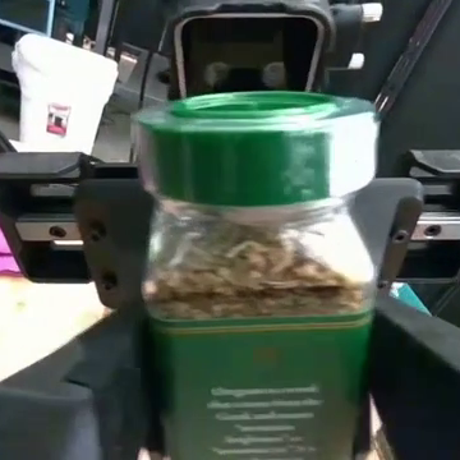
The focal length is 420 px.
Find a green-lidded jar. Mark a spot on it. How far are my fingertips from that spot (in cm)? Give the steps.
Where the fingertips would meet: pixel (254, 302), depth: about 10.9 cm
Green-lidded jar: pixel (258, 159), depth: about 6.6 cm
Ahead = object depth - fingertip depth = 6.6 - 10.9 = -4.3 cm
Right of the fingertips: about -0.3 cm
Down from the fingertips: about -3.0 cm
Straight-line distance = sqrt(ahead^2 + right^2 + down^2) = sqrt((-4.3)^2 + (-0.3)^2 + (-3.0)^2) = 5.3 cm
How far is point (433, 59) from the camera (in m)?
1.02
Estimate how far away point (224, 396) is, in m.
0.08
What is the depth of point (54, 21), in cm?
219.6
